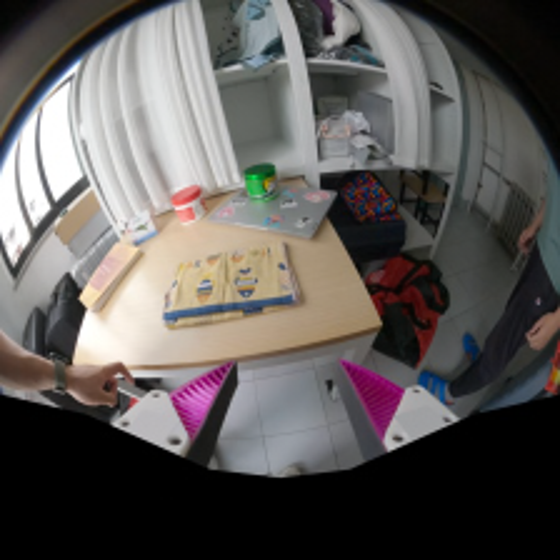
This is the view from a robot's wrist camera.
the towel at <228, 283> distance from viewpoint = 0.40 m
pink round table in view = No
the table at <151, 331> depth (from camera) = 0.36 m
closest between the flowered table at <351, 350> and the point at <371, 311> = Flowered table not found
